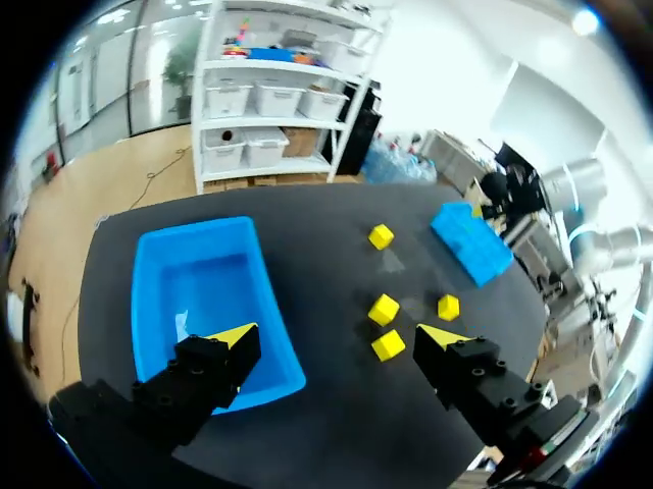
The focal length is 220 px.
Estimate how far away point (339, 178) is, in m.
1.911
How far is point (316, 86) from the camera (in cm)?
124.3
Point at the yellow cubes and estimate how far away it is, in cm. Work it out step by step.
Pixel: (383, 308)
Opposite edges: (376, 322), (392, 299)
Apparent span = sqrt((392 - 376)**2 + (322 - 299)**2) = 28 px
Physical span ~ 4.1 cm
Distance from the camera = focal length * physical span / apparent span = 220 * 4.1 / 28 = 32.2 cm
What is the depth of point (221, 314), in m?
0.245
